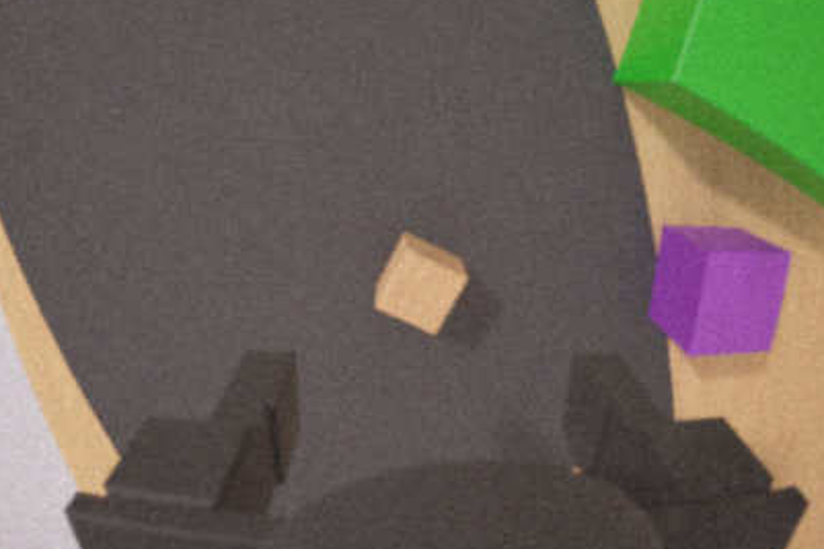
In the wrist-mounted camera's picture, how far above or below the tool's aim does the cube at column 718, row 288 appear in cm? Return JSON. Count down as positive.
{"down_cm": -0.5}
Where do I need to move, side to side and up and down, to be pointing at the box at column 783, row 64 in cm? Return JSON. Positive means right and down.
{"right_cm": 12.3, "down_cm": -8.9}
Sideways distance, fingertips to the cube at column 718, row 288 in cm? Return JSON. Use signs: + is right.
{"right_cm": 11.1}
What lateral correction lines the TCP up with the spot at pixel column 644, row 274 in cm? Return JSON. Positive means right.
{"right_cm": 10.0}
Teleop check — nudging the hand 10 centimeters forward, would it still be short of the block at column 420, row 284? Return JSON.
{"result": false}
